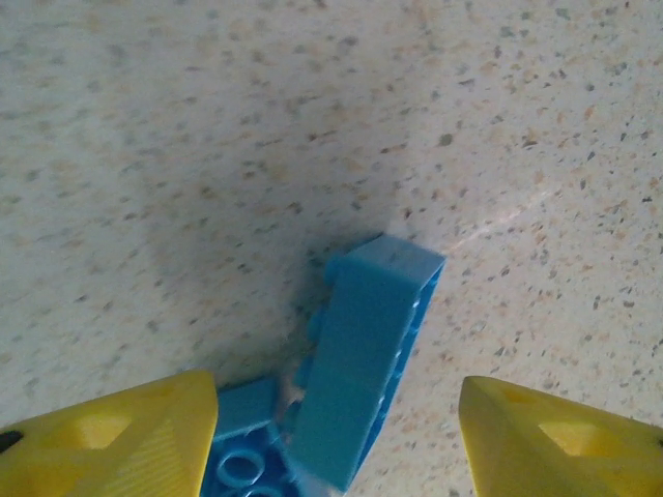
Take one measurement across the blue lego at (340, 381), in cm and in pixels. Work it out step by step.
True size ≈ 6.8 cm
Edges: (308, 469), (395, 238)
Apparent size = sqrt((395 - 308)^2 + (469 - 238)^2) = 247 px
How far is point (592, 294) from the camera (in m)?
0.132
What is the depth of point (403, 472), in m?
0.154
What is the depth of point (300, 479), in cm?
12.1
